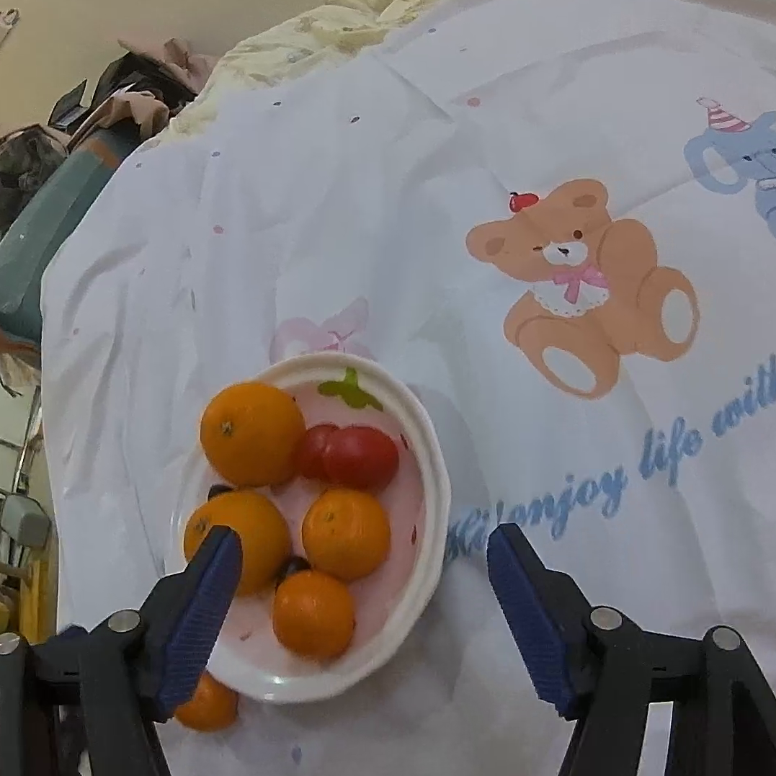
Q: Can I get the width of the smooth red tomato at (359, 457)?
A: about 1.4 inches
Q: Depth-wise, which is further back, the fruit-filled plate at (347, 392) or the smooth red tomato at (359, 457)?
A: the fruit-filled plate
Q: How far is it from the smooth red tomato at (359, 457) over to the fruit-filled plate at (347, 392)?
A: about 2.0 inches
